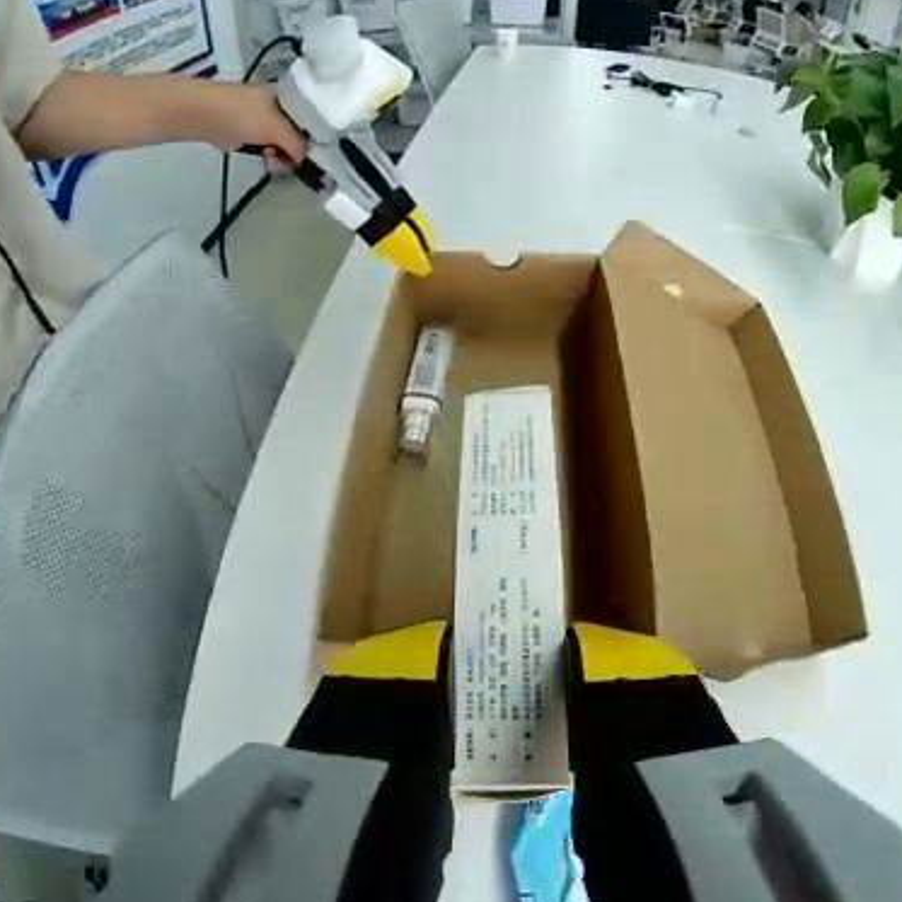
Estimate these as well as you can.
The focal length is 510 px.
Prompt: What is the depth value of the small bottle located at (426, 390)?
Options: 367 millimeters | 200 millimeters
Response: 367 millimeters

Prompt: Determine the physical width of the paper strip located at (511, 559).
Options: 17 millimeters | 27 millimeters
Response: 27 millimeters

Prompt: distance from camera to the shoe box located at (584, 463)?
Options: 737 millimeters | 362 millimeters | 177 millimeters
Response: 362 millimeters

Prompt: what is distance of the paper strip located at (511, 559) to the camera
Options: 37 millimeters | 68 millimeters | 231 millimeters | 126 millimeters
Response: 126 millimeters

